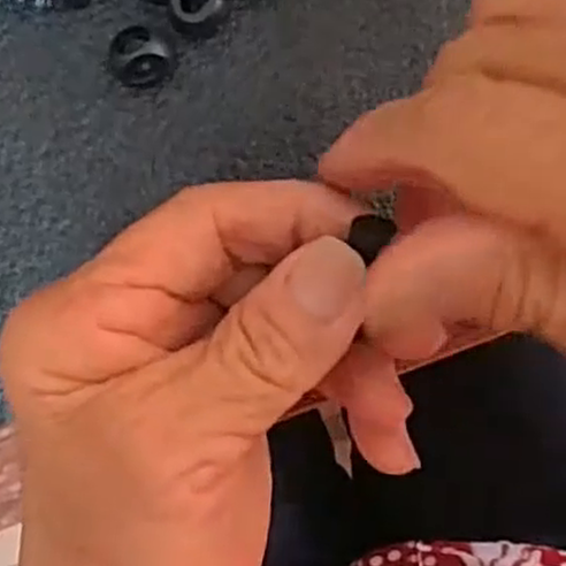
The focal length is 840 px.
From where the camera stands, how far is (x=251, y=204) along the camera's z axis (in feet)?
0.586

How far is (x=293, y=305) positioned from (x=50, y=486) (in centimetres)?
6.0

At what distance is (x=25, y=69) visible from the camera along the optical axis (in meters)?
0.250

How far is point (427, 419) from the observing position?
1.435 feet

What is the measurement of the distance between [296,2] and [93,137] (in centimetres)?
7.2

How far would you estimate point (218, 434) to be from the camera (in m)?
0.165

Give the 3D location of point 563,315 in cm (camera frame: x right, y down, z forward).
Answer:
(4.8, 0.5, 14.6)

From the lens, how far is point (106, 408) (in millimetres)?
165

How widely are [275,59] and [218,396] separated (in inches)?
4.72

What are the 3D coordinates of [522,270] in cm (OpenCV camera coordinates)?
(4.2, -0.2, 14.7)

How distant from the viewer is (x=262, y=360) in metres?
0.168

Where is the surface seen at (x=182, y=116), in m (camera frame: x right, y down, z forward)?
(-0.030, -0.050, 0.248)

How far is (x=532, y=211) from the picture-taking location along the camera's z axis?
136mm

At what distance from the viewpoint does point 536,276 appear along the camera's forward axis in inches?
5.78

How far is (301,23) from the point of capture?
24.5 cm
